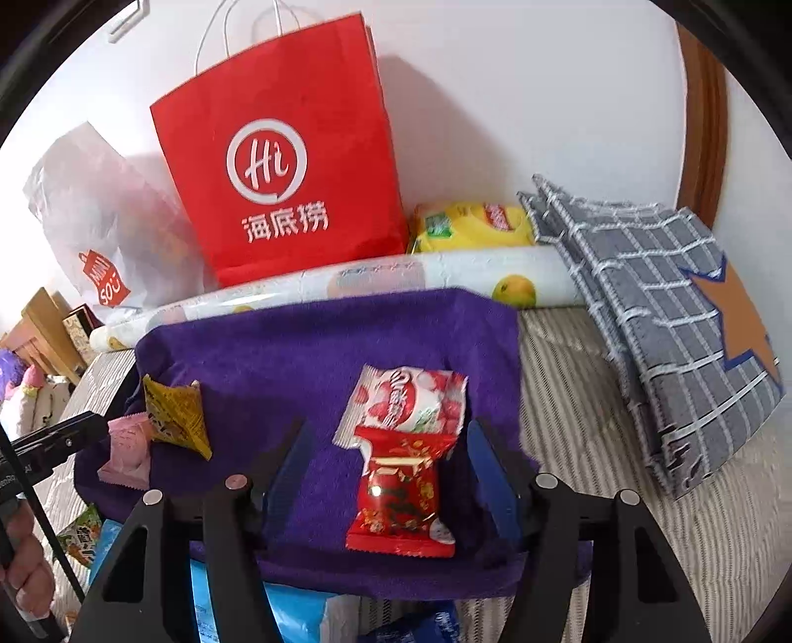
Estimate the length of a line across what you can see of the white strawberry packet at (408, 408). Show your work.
Real size: about 7.4 cm
Edges: (346, 406), (464, 410)
Size in pixels = sqrt((464 - 346)^2 + (410 - 406)^2) = 118 px
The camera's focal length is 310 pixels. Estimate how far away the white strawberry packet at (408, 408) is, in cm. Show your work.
Depth = focal length * real size / size in pixels = 310 * 7.4 / 118 = 19.4 cm
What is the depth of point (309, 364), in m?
0.238
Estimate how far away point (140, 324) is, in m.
0.280
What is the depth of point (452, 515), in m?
0.138
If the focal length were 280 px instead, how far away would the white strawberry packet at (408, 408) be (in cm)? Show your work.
Depth = focal length * real size / size in pixels = 280 * 7.4 / 118 = 17.6 cm
